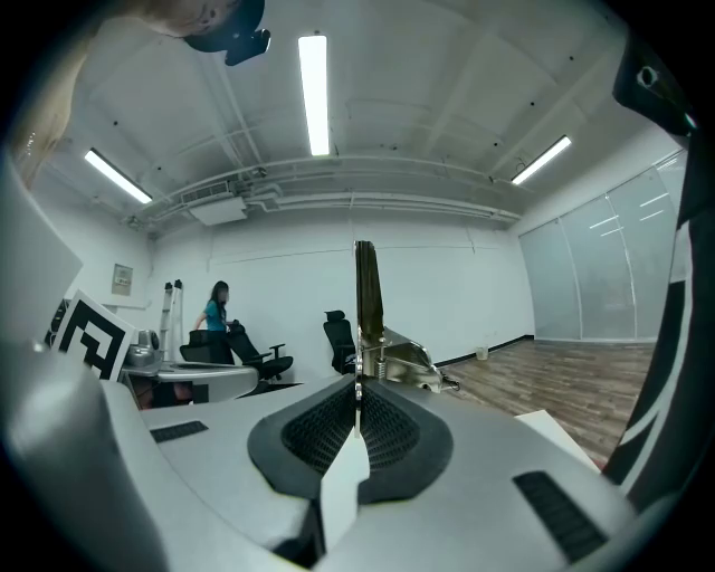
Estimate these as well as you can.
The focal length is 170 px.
> Estimate how far from the lens the spot at pixel (397, 356) is. I need it in metres. No need to be exact.
approx. 0.1 metres
> Estimate how far from the lens the spot at pixel (384, 257) is. I need it in metres. No need to be exact.
approx. 2.7 metres
> Estimate how far from the lens the spot at pixel (274, 278) is. I need it in metres. No need to be exact.
approx. 2.4 metres
> Estimate how far from the lens the spot at pixel (253, 276) is. I need it in metres. No need to be exact.
approx. 2.3 metres
> Estimate how far from the lens the spot at pixel (292, 333) is. I need it in metres. No need to be exact.
approx. 2.3 metres
